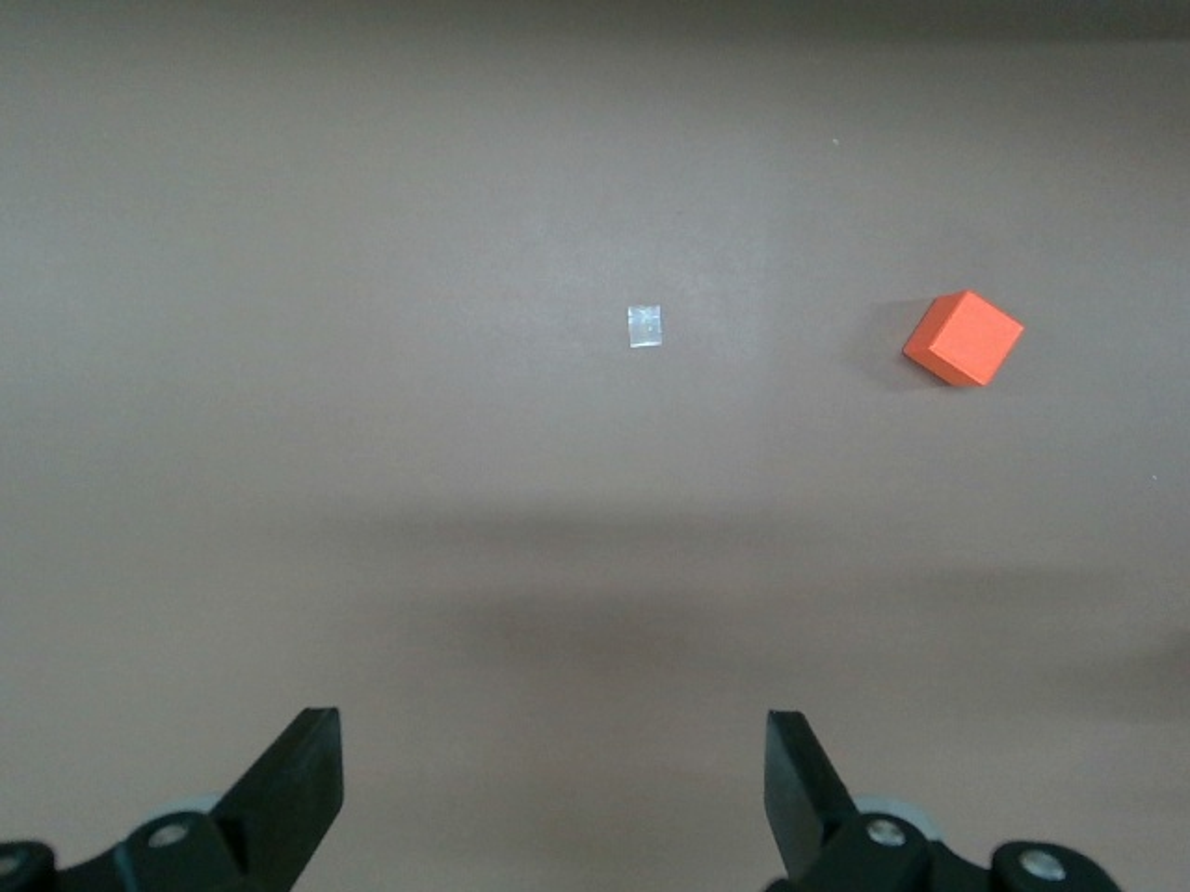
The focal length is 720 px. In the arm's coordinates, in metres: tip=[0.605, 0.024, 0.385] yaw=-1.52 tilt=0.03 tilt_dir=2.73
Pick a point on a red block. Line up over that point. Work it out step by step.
Red block: at (964, 339)
Going straight down, the gripper lands at: (596, 473)
Error right in the picture ≈ 0.259 m
Error up in the picture ≈ 0.098 m
Picture right, in the arm's axes = (cos(yaw), sin(yaw)) = (cos(-1.52), sin(-1.52)) = (0.051, -0.999)
Picture up, in the arm's axes = (-sin(yaw), cos(yaw)) = (0.999, 0.051)
Move = error right × picture right + error up × picture up = 0.259 × (0.051, -0.999) + 0.098 × (0.999, 0.051) = (0.111, -0.254) m
Target = tip + move = (0.605, 0.024) + (0.111, -0.254) = (0.716, -0.230) m
Distance to move = √(0.111² + (-0.254)²) = 0.277 m
Lined up already (within 0.02 m)? 0.277 ≥ 0.02, so no
